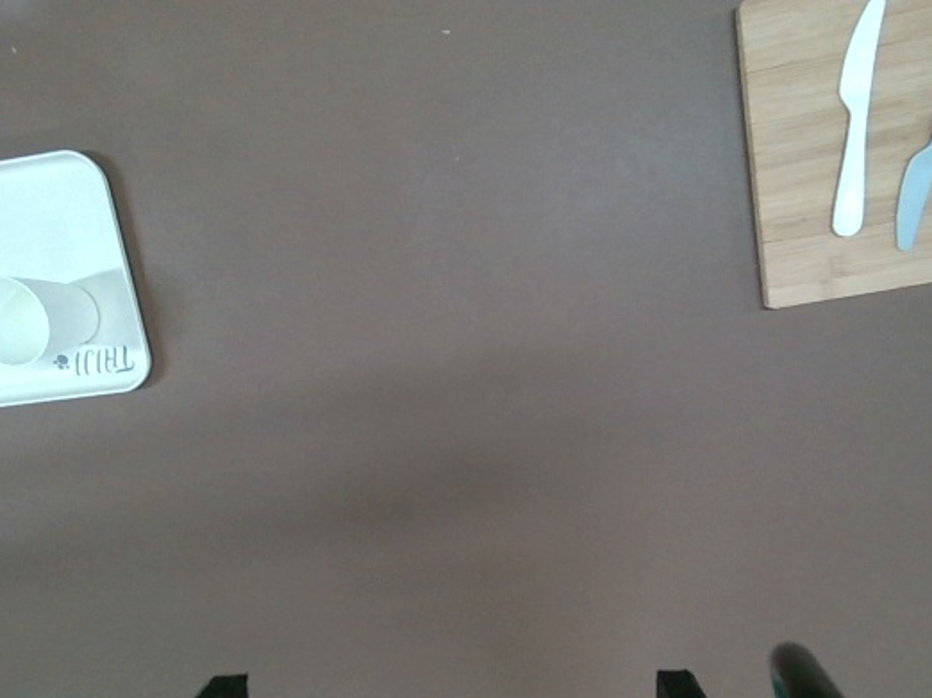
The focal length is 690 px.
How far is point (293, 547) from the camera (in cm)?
69.6
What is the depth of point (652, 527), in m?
0.65
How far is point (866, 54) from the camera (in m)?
0.53
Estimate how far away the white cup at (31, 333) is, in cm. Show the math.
Actual size ~ 7.2 cm
Edge pixels: (31, 281), (31, 363)
Apparent size = 363 - 281 = 82 px
Distance = focal length * actual size / apparent size = 690 * 7.2 / 82 = 60.6 cm
